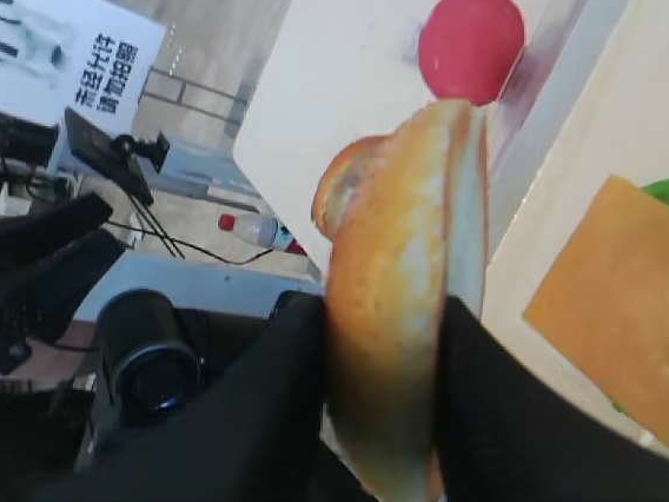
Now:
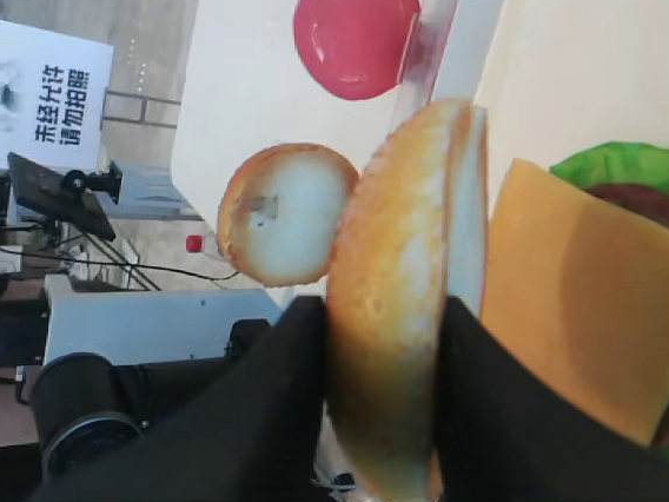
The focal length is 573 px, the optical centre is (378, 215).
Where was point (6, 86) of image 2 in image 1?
[58, 46]
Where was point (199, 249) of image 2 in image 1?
[231, 227]
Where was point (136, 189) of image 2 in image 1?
[177, 162]
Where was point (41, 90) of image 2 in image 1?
[90, 56]
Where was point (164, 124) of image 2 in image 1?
[197, 108]
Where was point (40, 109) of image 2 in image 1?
[85, 73]
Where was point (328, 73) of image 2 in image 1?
[439, 81]
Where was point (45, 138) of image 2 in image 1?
[84, 102]
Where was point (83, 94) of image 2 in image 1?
[128, 67]
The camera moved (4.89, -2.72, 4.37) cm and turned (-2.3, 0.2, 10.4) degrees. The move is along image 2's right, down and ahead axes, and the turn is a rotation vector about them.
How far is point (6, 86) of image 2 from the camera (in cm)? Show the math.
In image 1: (58, 46)
Lens distortion: small
Corrected for the turn = (58, 46) rotated by (2.3, -0.2, -10.4) degrees = (24, 82)
Shift in x = 24 - 6 = 18 px
Pixels from centre = 24 - 378 = -354 px
Depth = (focal length * move right - pixels from centre * move ahead) / shift = (573 * 4.89 - (-354) * 4.37) / 18 = (2801.97 - (-1546.98)) / 18 = 4348.95 / 18 = 241.6 cm
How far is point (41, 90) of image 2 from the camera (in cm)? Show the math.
In image 1: (90, 56)
Lens distortion: small
Corrected for the turn = (90, 56) rotated by (2.3, -0.2, -10.4) degrees = (58, 87)
Shift in x = 58 - 41 = 17 px
Pixels from centre = 58 - 378 = -320 px
Depth = (focal length * move right - pixels from centre * move ahead) / shift = (573 * 4.89 - (-320) * 4.37) / 17 = (2801.97 - (-1398.4)) / 17 = 4200.37 / 17 = 247.1 cm
